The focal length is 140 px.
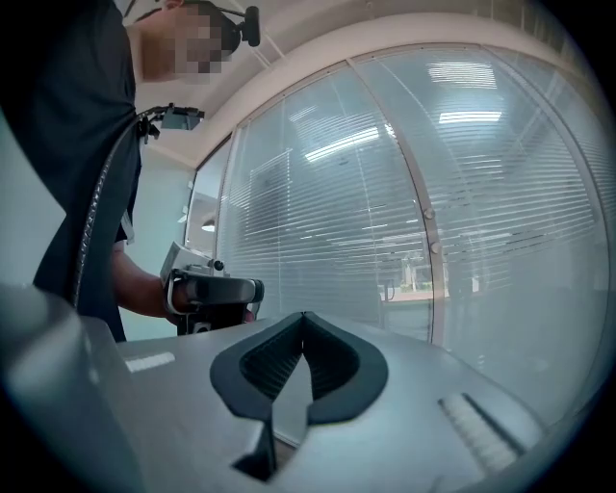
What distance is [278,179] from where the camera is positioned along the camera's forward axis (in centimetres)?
71.8

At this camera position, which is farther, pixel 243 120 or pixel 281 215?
pixel 243 120

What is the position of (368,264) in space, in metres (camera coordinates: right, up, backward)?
(0.208, -0.074, -0.465)

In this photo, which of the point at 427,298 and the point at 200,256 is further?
the point at 427,298

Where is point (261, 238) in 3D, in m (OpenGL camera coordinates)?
(-0.228, 0.021, -0.718)

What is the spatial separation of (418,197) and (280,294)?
2.141 feet

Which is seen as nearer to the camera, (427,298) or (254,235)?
(427,298)

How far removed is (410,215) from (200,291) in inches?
22.28

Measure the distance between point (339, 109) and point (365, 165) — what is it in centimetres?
40.4

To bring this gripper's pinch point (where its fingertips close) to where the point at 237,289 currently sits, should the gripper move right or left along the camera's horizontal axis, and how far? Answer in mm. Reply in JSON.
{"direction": "left", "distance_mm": 68}

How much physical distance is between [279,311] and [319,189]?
0.56m

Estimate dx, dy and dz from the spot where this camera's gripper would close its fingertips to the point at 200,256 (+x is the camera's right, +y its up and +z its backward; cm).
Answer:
(-17.2, 2.9, -10.9)

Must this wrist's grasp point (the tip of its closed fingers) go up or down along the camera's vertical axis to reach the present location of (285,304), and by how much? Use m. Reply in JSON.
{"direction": "down", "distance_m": 0.217}

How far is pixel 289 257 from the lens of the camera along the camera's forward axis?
0.62 metres

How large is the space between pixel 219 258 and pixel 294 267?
0.60m

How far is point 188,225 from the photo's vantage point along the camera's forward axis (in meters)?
1.45

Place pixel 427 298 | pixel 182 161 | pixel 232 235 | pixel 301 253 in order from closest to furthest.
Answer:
pixel 427 298
pixel 301 253
pixel 232 235
pixel 182 161

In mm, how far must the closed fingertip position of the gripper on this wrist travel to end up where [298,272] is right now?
487

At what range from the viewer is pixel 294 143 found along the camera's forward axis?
706 millimetres

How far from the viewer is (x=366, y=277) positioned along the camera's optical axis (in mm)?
460

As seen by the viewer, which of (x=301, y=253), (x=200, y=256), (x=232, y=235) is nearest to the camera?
(x=200, y=256)

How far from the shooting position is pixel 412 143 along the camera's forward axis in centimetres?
41.9

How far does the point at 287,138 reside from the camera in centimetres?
74.1

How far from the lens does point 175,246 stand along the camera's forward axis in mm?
183

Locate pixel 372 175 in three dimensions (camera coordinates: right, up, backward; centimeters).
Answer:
(25.0, 25.4, -49.9)

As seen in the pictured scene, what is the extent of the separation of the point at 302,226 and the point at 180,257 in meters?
0.47

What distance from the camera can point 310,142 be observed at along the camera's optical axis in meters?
0.65
